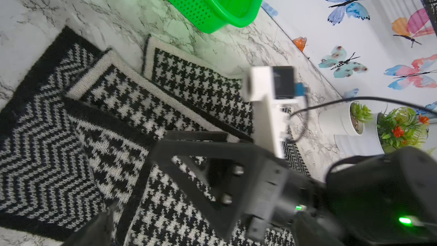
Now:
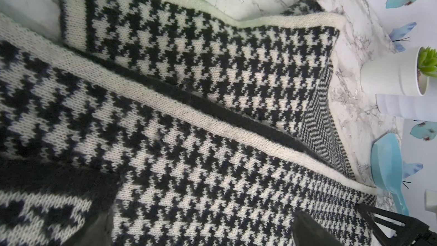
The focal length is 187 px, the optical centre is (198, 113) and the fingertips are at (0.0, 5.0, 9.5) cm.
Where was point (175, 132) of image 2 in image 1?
[191, 127]
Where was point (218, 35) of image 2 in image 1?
[216, 80]
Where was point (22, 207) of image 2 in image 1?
[122, 143]
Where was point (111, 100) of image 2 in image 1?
[161, 105]
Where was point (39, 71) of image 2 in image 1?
[133, 87]
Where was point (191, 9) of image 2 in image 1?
[203, 67]
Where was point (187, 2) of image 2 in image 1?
[200, 63]
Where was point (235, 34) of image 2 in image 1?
[226, 81]
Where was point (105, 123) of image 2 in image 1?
[157, 115]
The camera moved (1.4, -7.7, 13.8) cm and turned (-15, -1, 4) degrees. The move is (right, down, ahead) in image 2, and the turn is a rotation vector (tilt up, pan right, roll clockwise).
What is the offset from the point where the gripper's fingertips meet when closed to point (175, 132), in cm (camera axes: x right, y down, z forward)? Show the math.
Same point in image 1: (191, 127)
Lens distortion: small
Without the rotation = (191, 127) rotated by (15, 1, -4) degrees = (193, 78)
Parallax in y = 78 − 132 = -54 px
Pixels from centre = 78 − 113 = -35 px
Depth = (focal length × move down − pixels from centre × move ahead) / parallax = (187 × (-7.7) − (-35) × 13.8) / (-54) = (-1439.9 − (-483)) / (-54) = -956.9 / (-54) = 17.7 cm
Right of the camera = (x − centre x) × depth / focal length = (175 − 198) × 17.7 / 187 = -2.2 cm
Down from the camera = (y − centre y) × depth / focal length = (132 − 113) × 17.7 / 187 = 1.8 cm
From the fingertips = (right, down, depth) − fingertips = (-2.2, 1.8, 17.7) − (0.0, 5.0, 9.5) = (-2.2, -3.2, 8.2) cm
If I closed now, would that point be between the fingertips? no
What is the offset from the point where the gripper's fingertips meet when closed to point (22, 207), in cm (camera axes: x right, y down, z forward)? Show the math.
Same point in image 1: (122, 143)
Lens distortion: small
Without the rotation = (122, 143) rotated by (15, 1, -4) degrees = (127, 99)
Parallax in y = 99 − 207 = -108 px
Pixels from centre = 99 − 113 = -14 px
Depth = (focal length × move down − pixels from centre × move ahead) / parallax = (187 × (-7.7) − (-14) × 13.8) / (-108) = (-1439.9 − (-193.2)) / (-108) = -1246.7 / (-108) = 11.5 cm
Right of the camera ≈ -10.9 cm
Down from the camera ≈ 5.5 cm
From the fingertips = (right, down, depth) − fingertips = (-10.9, 5.5, 11.5) − (0.0, 5.0, 9.5) = (-10.9, 0.5, 2.0) cm
If I closed now, would that point be between the fingertips? no
